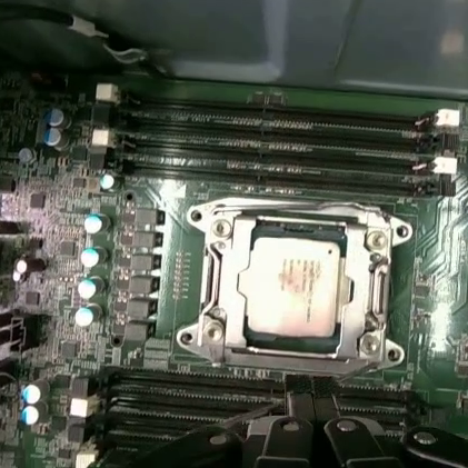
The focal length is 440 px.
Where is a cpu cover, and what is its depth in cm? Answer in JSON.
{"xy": [380, 294], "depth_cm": 19.4}
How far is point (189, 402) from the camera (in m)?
0.196
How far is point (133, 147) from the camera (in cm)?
20.0
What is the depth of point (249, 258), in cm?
19.5
